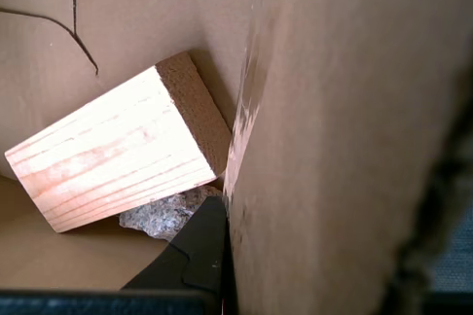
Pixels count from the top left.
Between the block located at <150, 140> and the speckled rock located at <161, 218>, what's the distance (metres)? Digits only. 0.054
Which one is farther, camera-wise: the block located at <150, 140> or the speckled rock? speckled rock
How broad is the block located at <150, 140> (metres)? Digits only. 0.057
